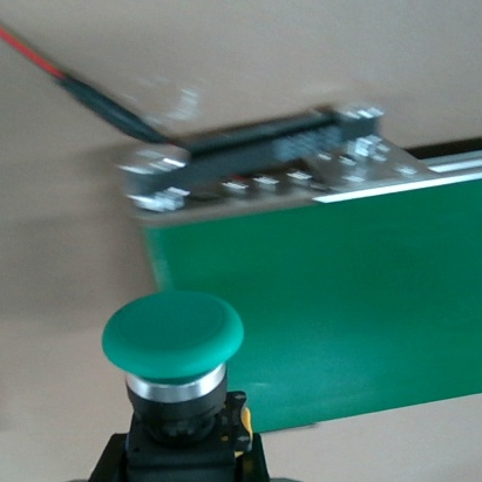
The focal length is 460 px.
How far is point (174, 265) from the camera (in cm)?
21.1
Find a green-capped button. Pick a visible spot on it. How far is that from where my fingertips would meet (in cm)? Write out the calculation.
Where the fingertips would meet: at (186, 458), depth: about 16.4 cm
Green-capped button: at (168, 337), depth: about 12.2 cm
Ahead = object depth - fingertip depth = 12.2 - 16.4 = -4.2 cm
Right of the fingertips: about -0.2 cm
Down from the fingertips: about -4.9 cm
Straight-line distance = sqrt(ahead^2 + right^2 + down^2) = sqrt((-4.2)^2 + (-0.2)^2 + (-4.9)^2) = 6.5 cm
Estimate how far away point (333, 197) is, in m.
0.20
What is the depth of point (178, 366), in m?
0.12
